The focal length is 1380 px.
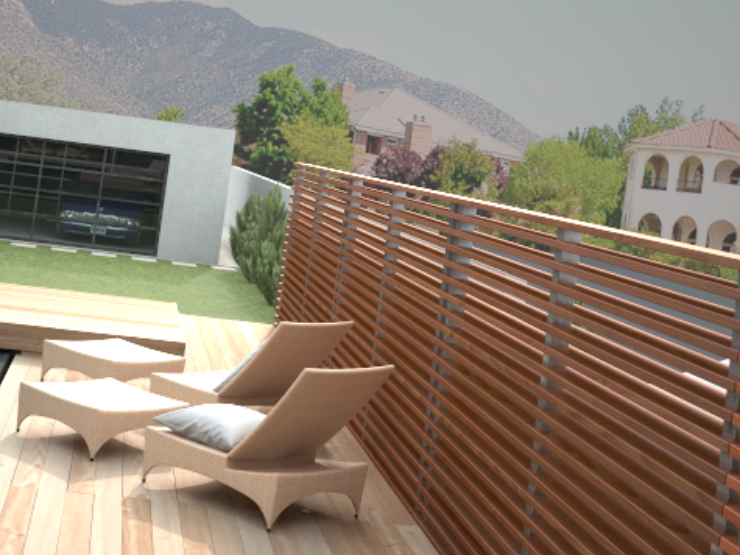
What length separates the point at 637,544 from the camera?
15.4 feet

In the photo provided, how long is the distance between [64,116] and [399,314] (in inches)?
800

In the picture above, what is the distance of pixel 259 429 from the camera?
714 centimetres

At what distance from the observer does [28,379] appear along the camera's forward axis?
33.0 ft

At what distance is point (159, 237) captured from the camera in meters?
28.2

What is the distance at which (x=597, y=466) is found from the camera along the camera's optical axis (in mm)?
5273

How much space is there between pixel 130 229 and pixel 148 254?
64 centimetres

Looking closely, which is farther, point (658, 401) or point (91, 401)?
point (91, 401)

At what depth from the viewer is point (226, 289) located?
78.8 ft

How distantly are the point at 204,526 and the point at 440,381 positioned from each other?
142 centimetres

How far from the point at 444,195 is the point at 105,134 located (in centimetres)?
2099

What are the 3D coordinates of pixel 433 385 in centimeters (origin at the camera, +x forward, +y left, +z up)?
(773, -34, -57)

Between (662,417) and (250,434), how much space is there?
10.0 ft

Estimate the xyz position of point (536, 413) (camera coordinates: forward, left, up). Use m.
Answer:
(5.82, -0.67, -0.54)

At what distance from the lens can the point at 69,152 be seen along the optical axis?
27.9 m

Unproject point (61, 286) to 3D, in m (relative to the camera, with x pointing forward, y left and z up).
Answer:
(21.12, 4.71, -0.13)

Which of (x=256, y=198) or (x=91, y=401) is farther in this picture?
(x=256, y=198)

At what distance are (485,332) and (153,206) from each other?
22.2 m

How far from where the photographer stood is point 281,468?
7.50 meters

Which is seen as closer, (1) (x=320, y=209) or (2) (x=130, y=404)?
(2) (x=130, y=404)

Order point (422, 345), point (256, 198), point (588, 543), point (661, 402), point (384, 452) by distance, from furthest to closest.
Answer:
point (256, 198)
point (384, 452)
point (422, 345)
point (588, 543)
point (661, 402)

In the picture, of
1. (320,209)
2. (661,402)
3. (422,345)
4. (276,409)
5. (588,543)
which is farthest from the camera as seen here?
(320,209)

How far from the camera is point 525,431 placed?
19.5ft
